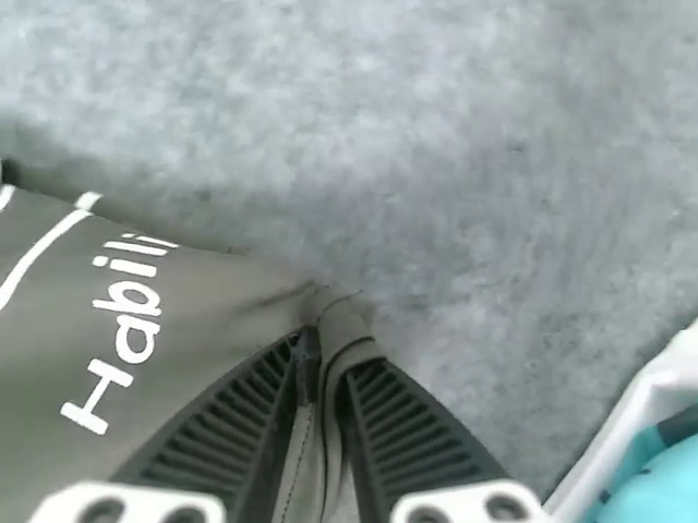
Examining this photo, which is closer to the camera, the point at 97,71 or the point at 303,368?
the point at 303,368

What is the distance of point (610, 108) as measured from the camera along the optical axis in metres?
0.190

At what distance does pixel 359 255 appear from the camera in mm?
189

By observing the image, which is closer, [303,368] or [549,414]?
[303,368]

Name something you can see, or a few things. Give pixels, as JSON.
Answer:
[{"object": "black shirt", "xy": [132, 328]}]

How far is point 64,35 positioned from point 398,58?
117 mm

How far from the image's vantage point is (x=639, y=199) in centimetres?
19.6

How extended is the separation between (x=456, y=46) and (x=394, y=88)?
0.091ft

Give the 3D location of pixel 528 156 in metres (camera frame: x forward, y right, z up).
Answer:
(0.189, 0.065, 0.041)

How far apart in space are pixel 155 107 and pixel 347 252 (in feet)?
0.282

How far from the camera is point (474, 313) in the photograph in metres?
0.196

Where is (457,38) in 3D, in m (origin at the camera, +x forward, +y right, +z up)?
(0.181, 0.036, 0.082)

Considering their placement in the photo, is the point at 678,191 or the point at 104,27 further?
the point at 678,191

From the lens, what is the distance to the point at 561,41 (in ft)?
0.606

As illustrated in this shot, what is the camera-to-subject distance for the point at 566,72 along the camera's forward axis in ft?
0.612

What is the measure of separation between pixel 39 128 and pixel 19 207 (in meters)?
0.029

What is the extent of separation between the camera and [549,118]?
0.617 ft

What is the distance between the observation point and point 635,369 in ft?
0.674
